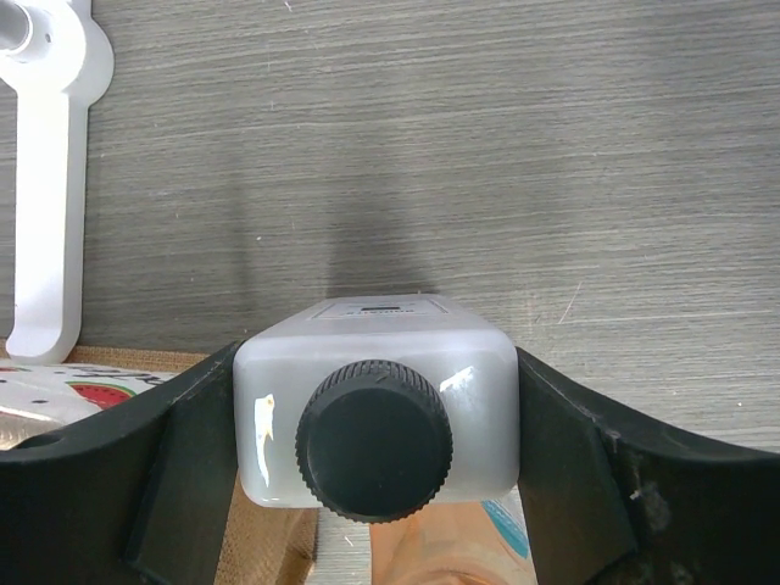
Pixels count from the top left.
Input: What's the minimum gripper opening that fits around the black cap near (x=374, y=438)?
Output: About 3.3 centimetres.
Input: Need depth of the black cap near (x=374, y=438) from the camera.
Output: The black cap near (x=374, y=438) sits about 10.1 centimetres away.
